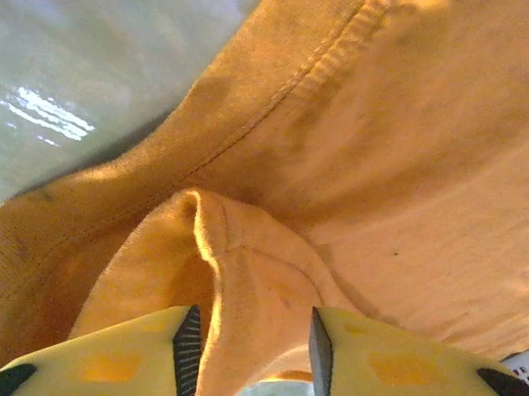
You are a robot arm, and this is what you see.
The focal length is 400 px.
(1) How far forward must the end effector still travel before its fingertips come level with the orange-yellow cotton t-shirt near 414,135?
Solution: It's 6.3 cm.
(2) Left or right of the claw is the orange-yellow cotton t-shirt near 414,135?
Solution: Right!
